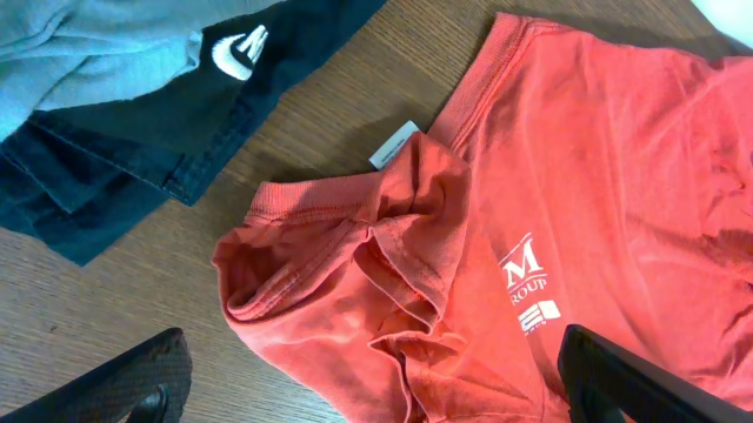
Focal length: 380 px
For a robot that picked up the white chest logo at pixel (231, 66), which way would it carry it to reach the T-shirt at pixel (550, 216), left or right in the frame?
right
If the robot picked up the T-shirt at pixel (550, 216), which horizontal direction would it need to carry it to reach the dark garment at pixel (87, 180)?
left
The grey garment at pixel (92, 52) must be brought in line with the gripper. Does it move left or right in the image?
right
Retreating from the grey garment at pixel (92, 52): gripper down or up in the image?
down
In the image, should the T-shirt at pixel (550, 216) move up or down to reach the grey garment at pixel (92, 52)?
up
